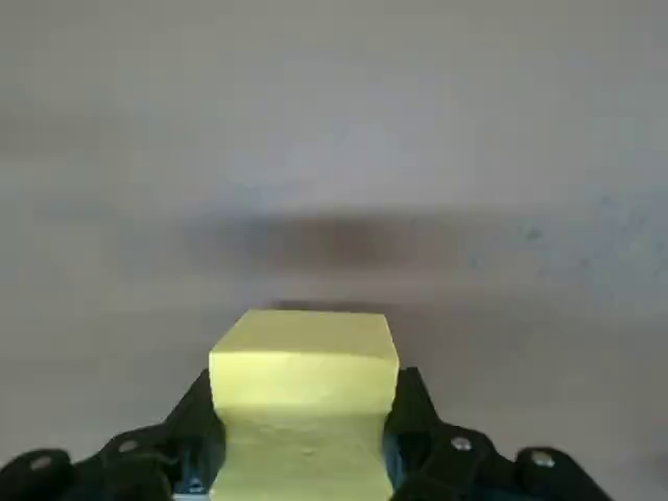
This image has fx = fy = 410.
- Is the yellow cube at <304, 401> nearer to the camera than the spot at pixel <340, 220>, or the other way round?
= yellow cube at <304, 401>
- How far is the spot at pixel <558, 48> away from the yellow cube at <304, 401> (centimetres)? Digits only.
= 20.6
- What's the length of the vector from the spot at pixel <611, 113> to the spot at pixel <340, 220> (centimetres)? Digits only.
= 14.8
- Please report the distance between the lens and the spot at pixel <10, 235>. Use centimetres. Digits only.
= 21.3
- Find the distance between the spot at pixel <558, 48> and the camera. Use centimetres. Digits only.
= 19.9
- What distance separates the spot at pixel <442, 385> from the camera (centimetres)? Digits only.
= 22.3
